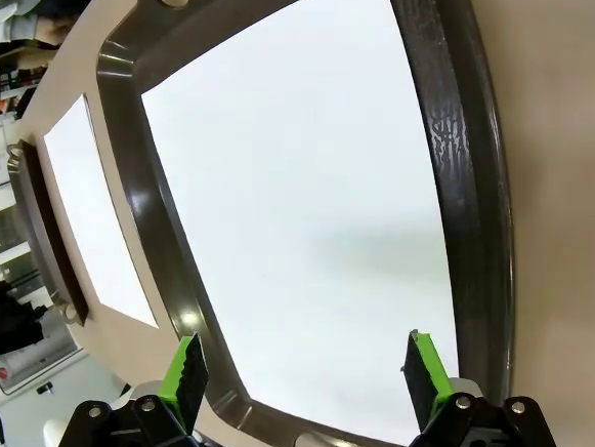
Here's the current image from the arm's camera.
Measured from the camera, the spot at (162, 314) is 407 mm away.
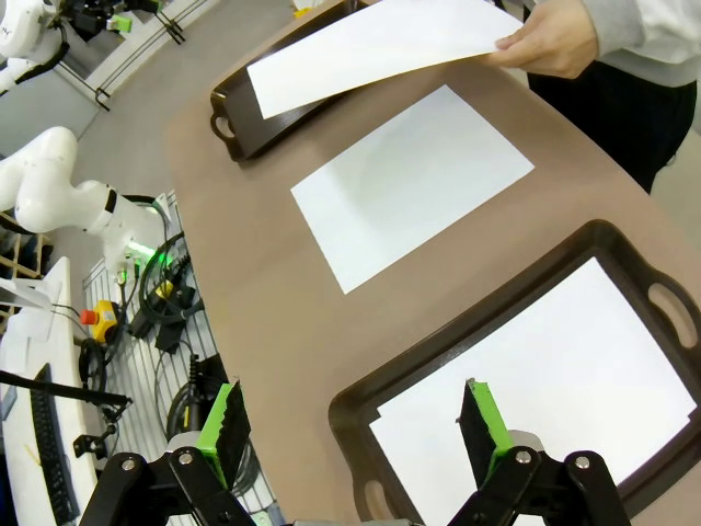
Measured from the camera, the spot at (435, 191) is 505 mm away.
